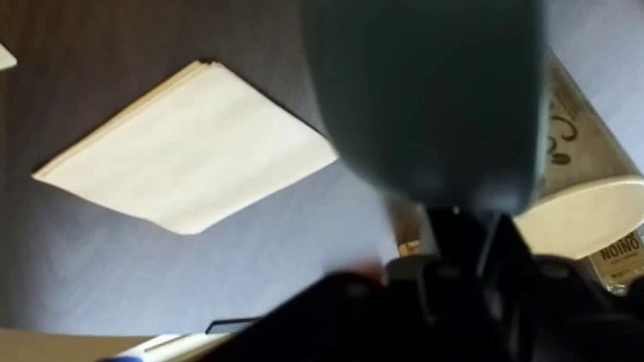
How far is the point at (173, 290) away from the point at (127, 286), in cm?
4.0
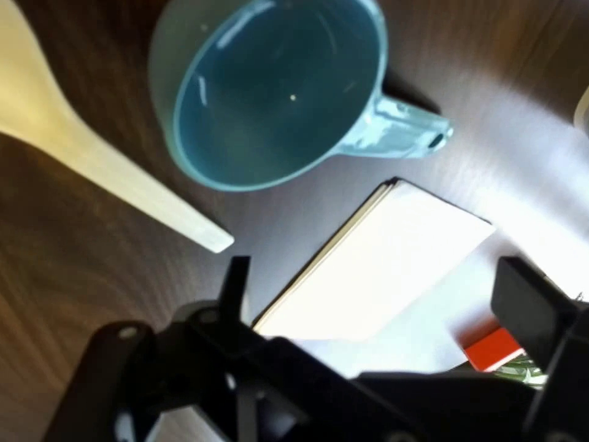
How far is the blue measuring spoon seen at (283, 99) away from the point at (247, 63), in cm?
1.6
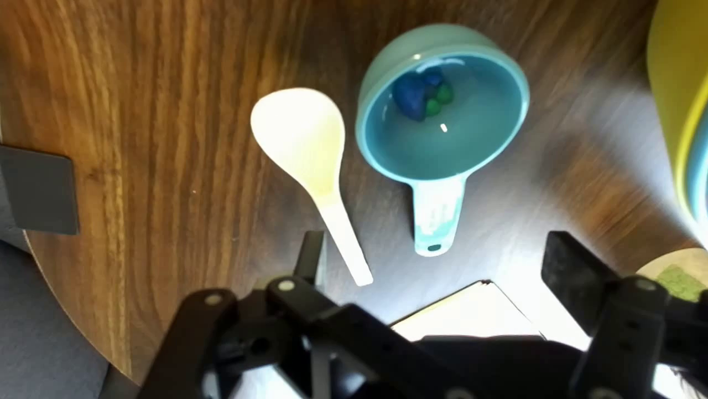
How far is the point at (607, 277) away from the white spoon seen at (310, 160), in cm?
12.0
